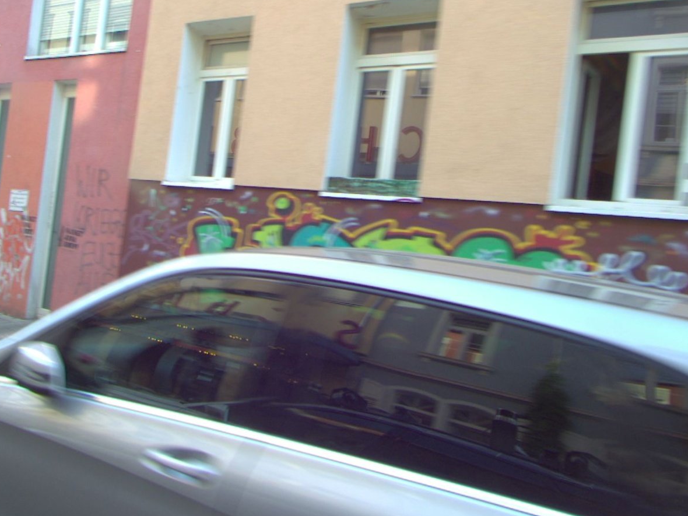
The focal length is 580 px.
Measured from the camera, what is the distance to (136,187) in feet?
21.7

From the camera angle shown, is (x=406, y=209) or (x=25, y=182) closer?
(x=406, y=209)

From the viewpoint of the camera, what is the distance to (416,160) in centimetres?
610

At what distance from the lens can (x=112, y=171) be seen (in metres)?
7.02

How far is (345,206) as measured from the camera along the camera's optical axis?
557 cm

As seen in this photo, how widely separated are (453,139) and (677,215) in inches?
70.5

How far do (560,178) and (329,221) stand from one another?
2.04 m

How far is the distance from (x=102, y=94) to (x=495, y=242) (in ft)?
17.2

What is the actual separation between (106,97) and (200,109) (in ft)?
4.59

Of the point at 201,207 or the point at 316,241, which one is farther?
the point at 201,207

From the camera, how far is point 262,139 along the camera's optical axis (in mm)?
5962

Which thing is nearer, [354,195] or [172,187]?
[354,195]

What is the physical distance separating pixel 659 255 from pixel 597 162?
4.18ft

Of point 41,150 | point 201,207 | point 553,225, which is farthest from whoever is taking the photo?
point 41,150

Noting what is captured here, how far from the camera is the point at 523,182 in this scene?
16.2ft

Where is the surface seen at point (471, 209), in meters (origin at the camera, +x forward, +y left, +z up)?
(5.07, -1.07, 0.40)

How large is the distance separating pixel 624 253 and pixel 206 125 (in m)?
4.78

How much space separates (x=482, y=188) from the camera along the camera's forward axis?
16.7ft

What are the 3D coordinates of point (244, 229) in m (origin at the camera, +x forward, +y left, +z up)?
(5.96, 1.05, 0.29)

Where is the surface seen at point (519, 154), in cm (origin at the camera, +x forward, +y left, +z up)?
(496, -143, 82)

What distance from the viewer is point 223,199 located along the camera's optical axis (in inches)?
240

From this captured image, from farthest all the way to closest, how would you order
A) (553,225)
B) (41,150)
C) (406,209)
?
(41,150)
(406,209)
(553,225)

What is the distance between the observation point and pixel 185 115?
21.8 ft
